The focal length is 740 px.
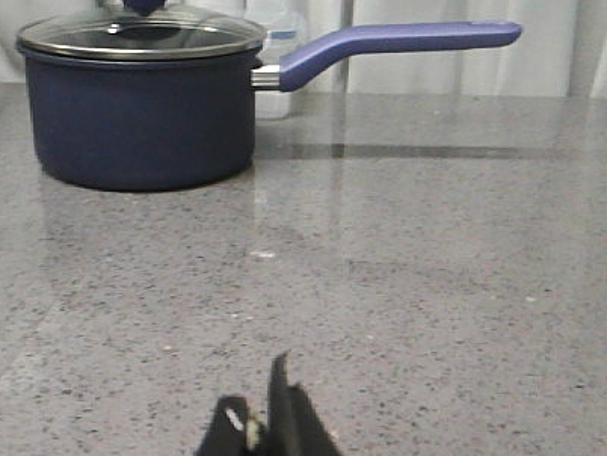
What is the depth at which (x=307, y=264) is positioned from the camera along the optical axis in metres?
0.39

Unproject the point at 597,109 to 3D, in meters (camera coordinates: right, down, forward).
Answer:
(0.261, -0.105, 0.692)

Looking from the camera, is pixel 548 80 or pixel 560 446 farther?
pixel 548 80

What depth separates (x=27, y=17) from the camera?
729 millimetres

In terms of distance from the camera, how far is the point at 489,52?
72.1 centimetres

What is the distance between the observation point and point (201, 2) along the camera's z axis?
0.73m

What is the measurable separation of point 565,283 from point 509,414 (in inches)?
4.75

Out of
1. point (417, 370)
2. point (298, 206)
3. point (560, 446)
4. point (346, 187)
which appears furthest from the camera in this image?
point (346, 187)

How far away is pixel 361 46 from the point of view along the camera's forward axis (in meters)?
0.50

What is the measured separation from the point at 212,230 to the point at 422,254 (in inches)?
4.63

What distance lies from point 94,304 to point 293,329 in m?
0.10

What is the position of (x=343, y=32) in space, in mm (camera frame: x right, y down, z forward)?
(26, -131, 508)

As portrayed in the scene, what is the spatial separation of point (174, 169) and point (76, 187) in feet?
0.22

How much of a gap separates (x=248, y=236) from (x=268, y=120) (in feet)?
0.80

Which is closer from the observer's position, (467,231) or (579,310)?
(579,310)

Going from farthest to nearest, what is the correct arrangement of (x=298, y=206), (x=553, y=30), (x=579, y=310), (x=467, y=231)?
1. (x=553, y=30)
2. (x=298, y=206)
3. (x=467, y=231)
4. (x=579, y=310)

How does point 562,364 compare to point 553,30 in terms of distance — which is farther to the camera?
point 553,30

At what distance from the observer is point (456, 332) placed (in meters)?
0.33

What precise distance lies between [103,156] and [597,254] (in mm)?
293

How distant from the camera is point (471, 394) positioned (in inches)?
11.36

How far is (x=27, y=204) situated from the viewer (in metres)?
0.45

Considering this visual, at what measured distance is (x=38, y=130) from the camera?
485mm

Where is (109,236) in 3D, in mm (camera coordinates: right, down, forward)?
(-109, 5, 411)
